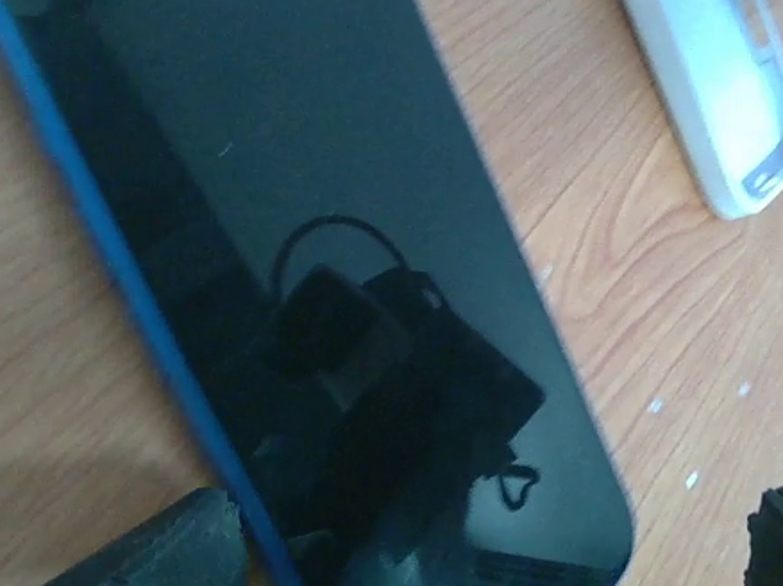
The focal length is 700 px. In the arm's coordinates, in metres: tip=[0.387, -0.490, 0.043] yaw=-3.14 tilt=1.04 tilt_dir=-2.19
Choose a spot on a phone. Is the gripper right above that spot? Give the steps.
Phone: pixel (217, 49)
Spot straight below the gripper: (395, 530)
Gap right in the picture ≈ -0.040 m
Gap up in the picture ≈ 0.067 m
Picture right, in the arm's axes = (cos(yaw), sin(yaw)) = (cos(-3.14), sin(-3.14)) = (-1.000, -0.002)
Picture up, in the arm's axes = (-sin(yaw), cos(yaw)) = (0.002, -1.000)
Move = gap right × picture right + gap up × picture up = -0.040 × (-1.000, -0.002) + 0.067 × (0.002, -1.000) = (0.040, -0.067) m
New position = tip + move = (0.387, -0.490) + (0.040, -0.067) = (0.427, -0.557) m
Length of the move = √(0.040² + (-0.067)²) = 0.078 m
Lined up (within 0.02 m)? 0.078 ≥ 0.02, so no
